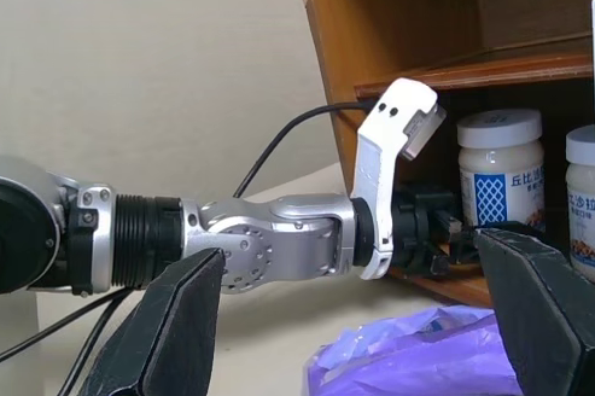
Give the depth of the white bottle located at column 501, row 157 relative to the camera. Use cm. I'd say 29.1 centimeters.
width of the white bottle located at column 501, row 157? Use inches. I'd say 1.9 inches.
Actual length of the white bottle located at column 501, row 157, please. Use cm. I'd put the white bottle located at column 501, row 157 at 7.2 centimeters.
